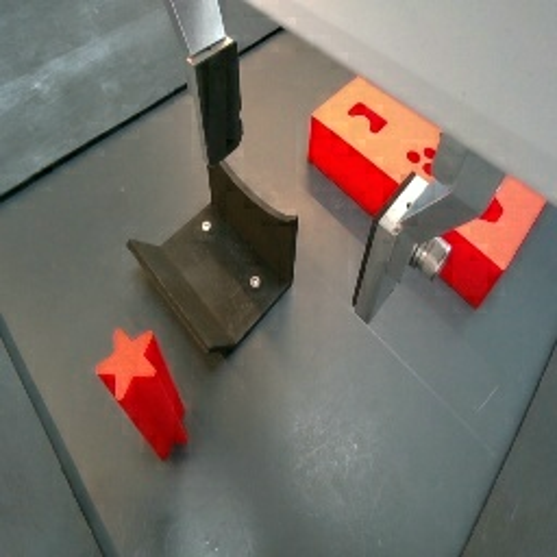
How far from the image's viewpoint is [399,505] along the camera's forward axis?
0.842 ft

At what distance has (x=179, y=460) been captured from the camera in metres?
0.27

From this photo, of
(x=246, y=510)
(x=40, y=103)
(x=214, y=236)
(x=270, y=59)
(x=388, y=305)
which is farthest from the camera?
(x=270, y=59)

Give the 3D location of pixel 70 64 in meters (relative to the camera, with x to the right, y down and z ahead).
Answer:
(-0.250, -0.200, 0.417)

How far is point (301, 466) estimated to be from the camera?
10.57 inches

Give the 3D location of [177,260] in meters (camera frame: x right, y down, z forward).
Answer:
(-0.097, -0.014, 0.347)

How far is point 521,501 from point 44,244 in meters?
0.46

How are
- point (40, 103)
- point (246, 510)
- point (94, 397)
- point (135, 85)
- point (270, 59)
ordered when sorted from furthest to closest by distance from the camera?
point (270, 59) > point (135, 85) > point (40, 103) > point (94, 397) > point (246, 510)

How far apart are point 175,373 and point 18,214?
9.67 inches

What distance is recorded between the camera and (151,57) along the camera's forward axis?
0.46m

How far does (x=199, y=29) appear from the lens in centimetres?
13.7

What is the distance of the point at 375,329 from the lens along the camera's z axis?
1.059 feet

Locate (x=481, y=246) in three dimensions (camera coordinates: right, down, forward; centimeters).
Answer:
(19.0, -2.1, 30.4)

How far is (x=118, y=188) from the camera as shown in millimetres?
400

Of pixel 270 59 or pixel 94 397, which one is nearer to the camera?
pixel 94 397

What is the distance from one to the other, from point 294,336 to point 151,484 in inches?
5.94

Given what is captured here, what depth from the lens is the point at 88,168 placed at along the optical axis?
41.5 cm

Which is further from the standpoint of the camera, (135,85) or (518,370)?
(135,85)

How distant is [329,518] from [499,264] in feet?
0.72

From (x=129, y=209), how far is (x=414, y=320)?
0.32 metres

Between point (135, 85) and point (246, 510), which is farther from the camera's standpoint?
point (135, 85)

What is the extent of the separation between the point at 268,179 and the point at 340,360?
0.19 meters

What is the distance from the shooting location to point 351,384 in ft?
0.98
